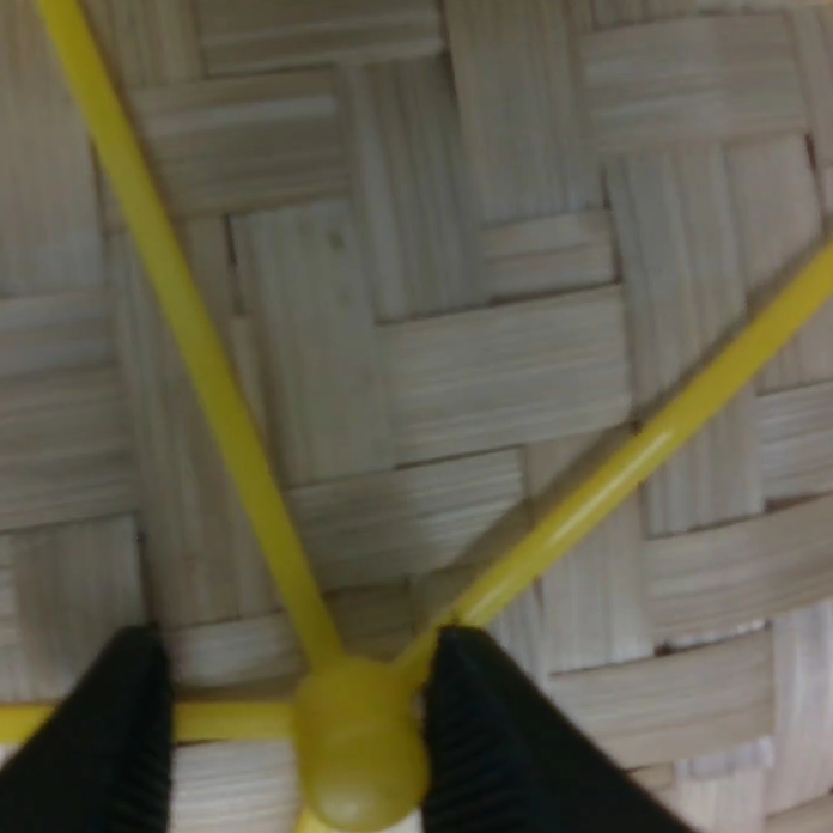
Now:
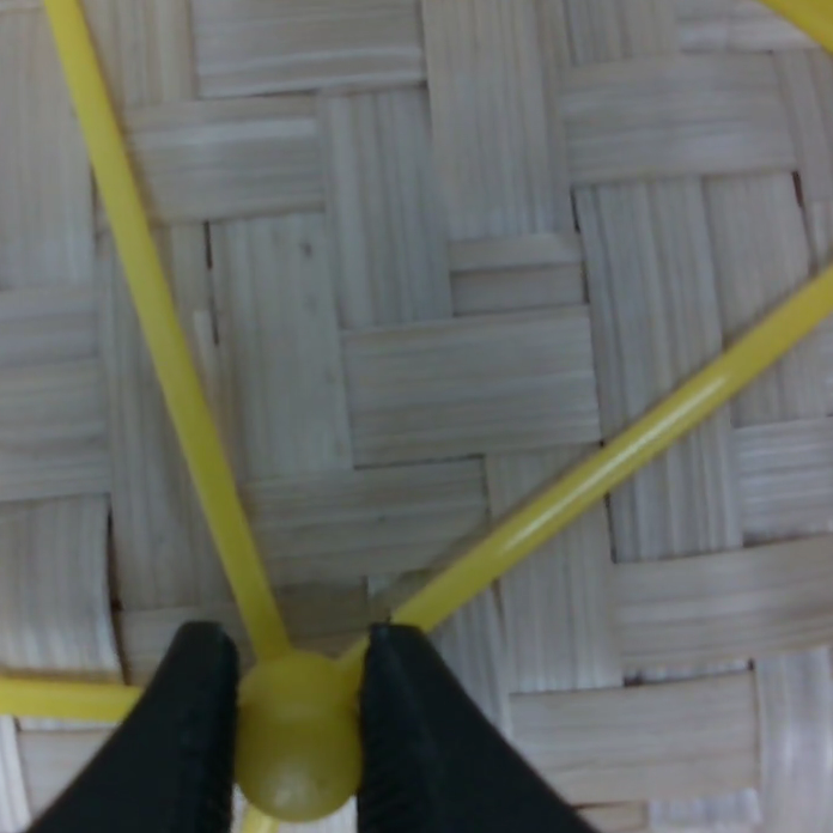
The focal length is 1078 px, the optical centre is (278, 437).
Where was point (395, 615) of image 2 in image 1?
moved
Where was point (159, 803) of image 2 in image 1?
on the gripper
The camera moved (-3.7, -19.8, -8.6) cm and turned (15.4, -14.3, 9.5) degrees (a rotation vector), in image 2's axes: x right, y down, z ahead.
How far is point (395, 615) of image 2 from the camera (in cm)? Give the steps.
In image 1: it moved, so can't triangulate
Estimated depth ≈ 11.1 cm
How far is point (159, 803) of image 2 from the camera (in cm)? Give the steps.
In image 1: it moves with the camera, so can't triangulate
Estimated depth ≈ 8.0 cm
